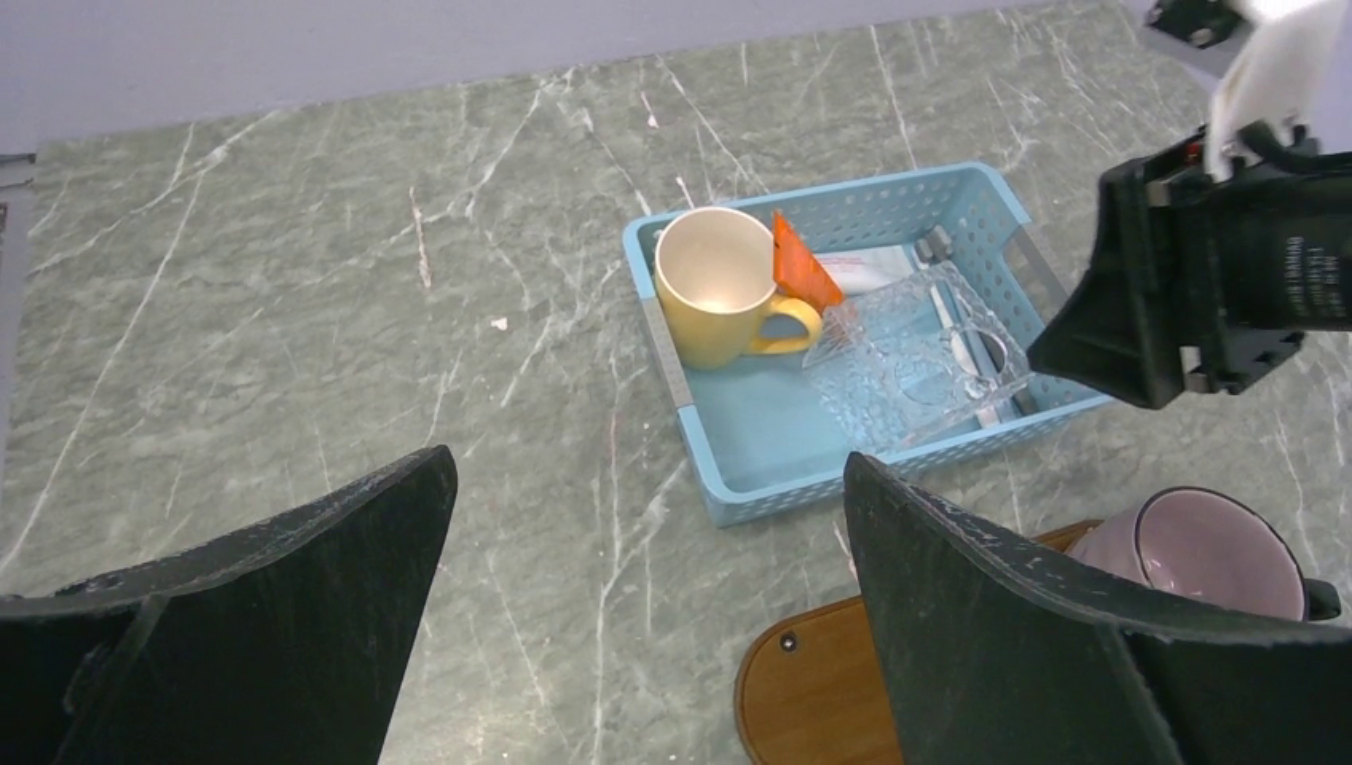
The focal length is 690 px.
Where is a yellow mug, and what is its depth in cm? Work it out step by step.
Position in the image: (719, 298)
Edge pixels: (704, 207), (755, 355)
Apparent span = √((755 − 704)² + (355 − 207)²) = 157 px
True span ≈ 10.9 cm
Depth = focal length × true span ÷ apparent span = 690 × 10.9 ÷ 157 = 47.9 cm
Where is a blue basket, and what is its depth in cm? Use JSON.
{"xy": [767, 445], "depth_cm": 48.8}
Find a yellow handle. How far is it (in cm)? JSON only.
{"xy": [767, 346], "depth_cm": 47.9}
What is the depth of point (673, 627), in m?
0.426
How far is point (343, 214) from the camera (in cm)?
55.1
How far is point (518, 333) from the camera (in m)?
0.513
